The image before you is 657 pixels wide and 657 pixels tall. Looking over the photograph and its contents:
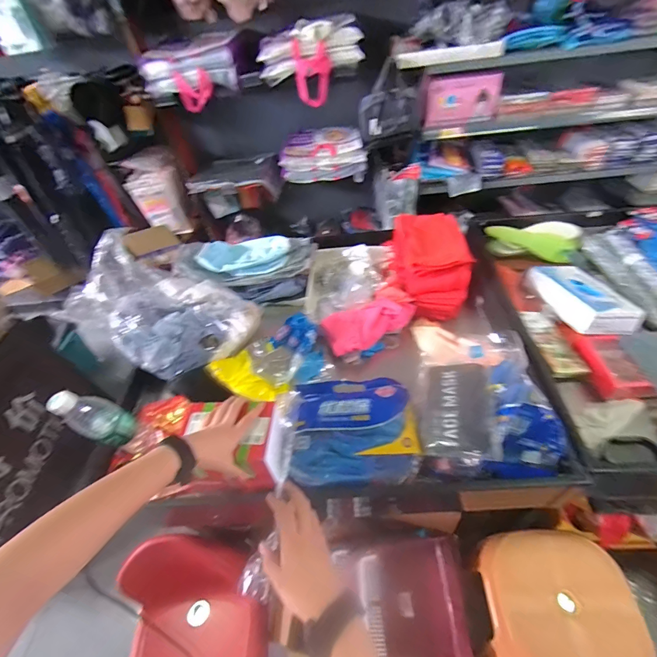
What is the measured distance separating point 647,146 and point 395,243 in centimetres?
140.5

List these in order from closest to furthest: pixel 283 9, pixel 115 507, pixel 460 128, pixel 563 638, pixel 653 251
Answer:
pixel 115 507, pixel 563 638, pixel 653 251, pixel 283 9, pixel 460 128

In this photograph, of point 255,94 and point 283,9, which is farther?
point 255,94

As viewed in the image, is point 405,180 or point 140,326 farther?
point 405,180

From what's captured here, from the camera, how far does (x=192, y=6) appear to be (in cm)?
120.1

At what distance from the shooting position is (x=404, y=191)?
1.677 metres

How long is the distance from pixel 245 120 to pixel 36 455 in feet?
5.611

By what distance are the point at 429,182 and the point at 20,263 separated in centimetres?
244.7

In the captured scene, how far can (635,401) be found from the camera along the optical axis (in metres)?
0.700

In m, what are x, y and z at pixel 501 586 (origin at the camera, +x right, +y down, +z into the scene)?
(0.405, 0.604, 0.799)

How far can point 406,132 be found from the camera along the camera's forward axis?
152.1 cm

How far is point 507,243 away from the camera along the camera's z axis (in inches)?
41.23

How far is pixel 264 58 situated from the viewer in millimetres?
1329

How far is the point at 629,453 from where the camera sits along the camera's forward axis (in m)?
0.625

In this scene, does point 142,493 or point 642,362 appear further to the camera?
point 642,362

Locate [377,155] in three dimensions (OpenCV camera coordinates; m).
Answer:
(0.257, -0.912, 1.800)

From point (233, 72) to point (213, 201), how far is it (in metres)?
0.717

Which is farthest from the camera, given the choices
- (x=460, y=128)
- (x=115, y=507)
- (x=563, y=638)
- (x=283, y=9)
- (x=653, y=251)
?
(x=460, y=128)

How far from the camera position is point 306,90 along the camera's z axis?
1372mm

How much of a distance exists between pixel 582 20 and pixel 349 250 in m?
1.279

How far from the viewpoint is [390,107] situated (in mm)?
1440

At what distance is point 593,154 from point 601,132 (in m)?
0.099

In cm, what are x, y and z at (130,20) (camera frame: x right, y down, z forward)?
(-73.3, -114.4, 126.8)
